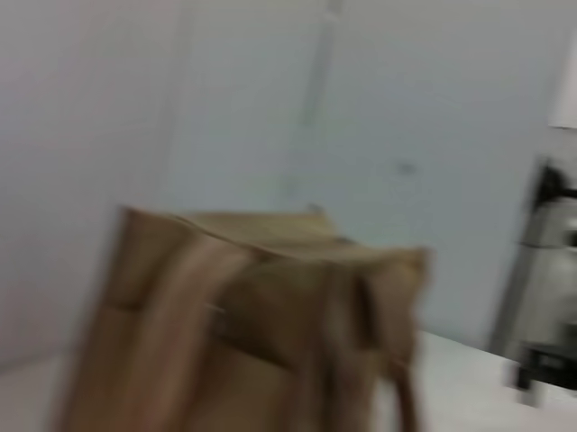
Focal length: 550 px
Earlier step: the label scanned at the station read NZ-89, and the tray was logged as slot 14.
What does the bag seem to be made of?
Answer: It seems to be made of fabric, such as canvas.
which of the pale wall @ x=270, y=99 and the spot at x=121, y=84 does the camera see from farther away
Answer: the pale wall @ x=270, y=99
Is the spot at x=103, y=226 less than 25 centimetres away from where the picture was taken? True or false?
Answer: false
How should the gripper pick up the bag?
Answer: Grip it by its straps or a firm fold of the material and lift slowly, since it looks soft and may sag.
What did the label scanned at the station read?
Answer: The scanned label read NZ-89.
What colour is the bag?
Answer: The bag is brown.
